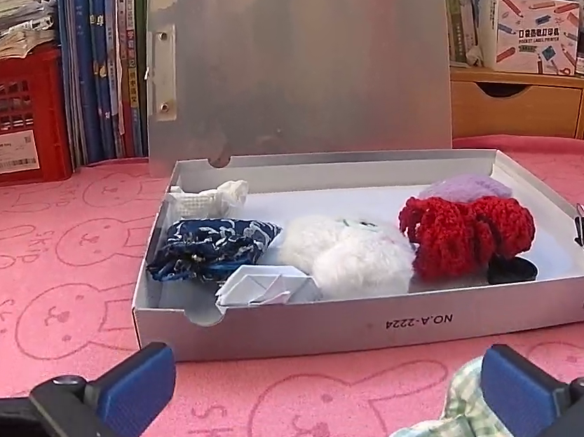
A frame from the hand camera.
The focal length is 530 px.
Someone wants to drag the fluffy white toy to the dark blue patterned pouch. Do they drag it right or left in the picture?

left

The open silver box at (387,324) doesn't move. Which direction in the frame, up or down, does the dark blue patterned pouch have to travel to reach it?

down

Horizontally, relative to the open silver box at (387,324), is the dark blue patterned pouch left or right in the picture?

left

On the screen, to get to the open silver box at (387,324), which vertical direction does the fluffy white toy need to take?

down

